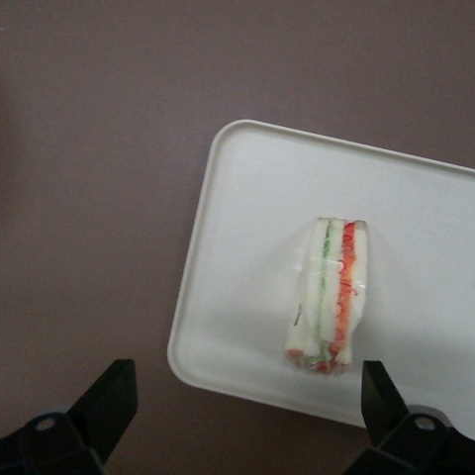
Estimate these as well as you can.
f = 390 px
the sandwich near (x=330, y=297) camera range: 32.6 centimetres
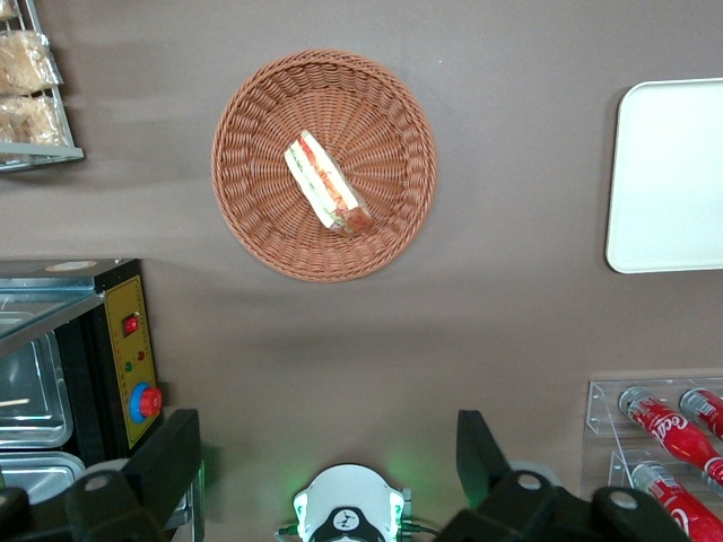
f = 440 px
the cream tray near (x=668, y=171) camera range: 61.8 centimetres
